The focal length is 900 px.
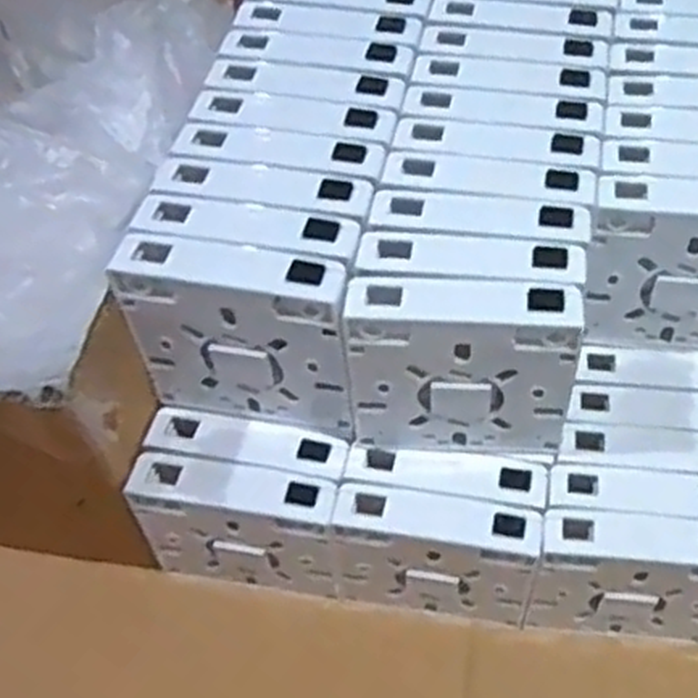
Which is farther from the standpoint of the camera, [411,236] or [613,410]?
[613,410]

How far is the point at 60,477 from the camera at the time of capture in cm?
38.2

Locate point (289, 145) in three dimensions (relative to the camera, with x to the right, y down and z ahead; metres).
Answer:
(-0.023, -0.082, 0.371)

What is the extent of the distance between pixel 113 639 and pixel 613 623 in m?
0.231

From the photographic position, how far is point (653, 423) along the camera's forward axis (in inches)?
15.24

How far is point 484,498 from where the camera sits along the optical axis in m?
0.370

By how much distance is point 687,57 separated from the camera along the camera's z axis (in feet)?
1.298

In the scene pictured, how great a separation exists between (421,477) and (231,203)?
0.135 m

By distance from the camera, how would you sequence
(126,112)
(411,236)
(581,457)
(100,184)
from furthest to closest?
(126,112)
(100,184)
(581,457)
(411,236)

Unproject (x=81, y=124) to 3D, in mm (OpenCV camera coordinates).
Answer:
(-144, -122, 516)

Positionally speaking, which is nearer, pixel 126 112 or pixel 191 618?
pixel 191 618

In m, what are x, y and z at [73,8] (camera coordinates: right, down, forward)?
(-0.157, -0.196, 0.547)

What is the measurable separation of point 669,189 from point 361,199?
0.123 metres

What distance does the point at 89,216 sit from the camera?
43.3cm

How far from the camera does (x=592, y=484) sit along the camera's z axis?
37.4 cm

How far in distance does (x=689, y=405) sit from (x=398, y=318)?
155mm

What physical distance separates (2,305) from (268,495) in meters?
0.152

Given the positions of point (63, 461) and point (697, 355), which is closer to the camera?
point (63, 461)

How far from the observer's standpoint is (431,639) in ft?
1.397

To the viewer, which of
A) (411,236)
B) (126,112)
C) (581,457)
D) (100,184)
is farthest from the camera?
(126,112)

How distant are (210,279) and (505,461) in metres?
0.144

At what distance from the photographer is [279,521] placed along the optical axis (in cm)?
37.3

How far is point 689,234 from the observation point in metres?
0.352
